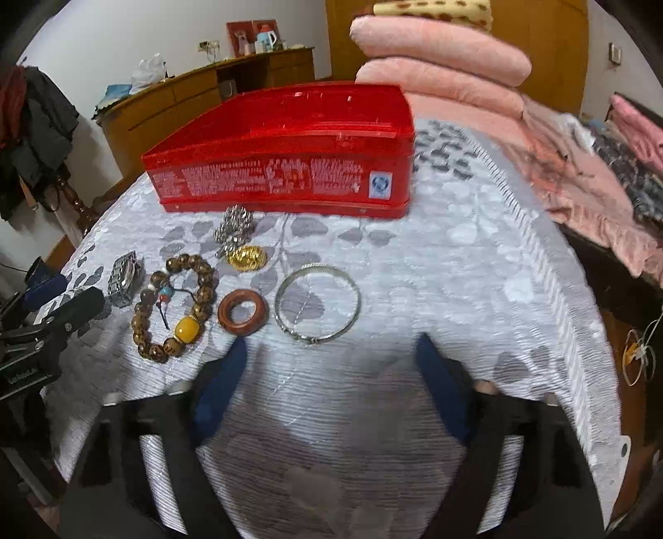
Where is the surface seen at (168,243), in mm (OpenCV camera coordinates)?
(-143, -25, 189)

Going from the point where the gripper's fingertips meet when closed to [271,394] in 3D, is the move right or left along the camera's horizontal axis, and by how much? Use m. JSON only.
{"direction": "left", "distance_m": 0.031}

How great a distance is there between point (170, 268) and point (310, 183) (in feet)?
0.398

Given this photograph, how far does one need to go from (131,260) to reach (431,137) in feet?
1.211

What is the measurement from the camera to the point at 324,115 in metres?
0.323

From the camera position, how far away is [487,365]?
0.353ft

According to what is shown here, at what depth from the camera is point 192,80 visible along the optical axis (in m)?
1.110

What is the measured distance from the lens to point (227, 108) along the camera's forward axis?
290 mm

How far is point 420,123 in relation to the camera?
1.097ft

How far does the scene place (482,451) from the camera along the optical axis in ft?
0.141

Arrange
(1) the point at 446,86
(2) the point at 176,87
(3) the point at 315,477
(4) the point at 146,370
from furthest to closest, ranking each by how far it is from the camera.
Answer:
(2) the point at 176,87 → (1) the point at 446,86 → (4) the point at 146,370 → (3) the point at 315,477

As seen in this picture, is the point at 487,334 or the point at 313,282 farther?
the point at 313,282

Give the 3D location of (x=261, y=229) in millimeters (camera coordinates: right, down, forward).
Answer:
(-55, -33, 188)

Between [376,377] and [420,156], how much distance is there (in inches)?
9.50

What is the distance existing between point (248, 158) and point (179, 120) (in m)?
1.639

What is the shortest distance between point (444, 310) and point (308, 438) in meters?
0.098

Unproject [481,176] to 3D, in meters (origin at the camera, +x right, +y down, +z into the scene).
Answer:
(0.160, -0.103, 0.226)

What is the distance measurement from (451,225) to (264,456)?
0.190 meters

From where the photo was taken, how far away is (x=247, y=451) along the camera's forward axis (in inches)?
3.57

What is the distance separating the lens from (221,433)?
96 mm

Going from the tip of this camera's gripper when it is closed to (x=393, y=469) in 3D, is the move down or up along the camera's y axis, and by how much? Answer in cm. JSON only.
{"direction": "down", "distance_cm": 4.8}

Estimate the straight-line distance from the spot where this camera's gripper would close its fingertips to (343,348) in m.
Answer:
0.007

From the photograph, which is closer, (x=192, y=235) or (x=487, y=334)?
(x=487, y=334)

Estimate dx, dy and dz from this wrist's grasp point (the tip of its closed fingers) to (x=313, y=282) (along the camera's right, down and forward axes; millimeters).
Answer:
(-12, -30, 23)

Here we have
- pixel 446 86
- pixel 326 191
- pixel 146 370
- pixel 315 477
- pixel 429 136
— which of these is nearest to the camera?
pixel 315 477

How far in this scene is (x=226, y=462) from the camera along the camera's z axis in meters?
0.086

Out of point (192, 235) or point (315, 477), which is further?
point (192, 235)
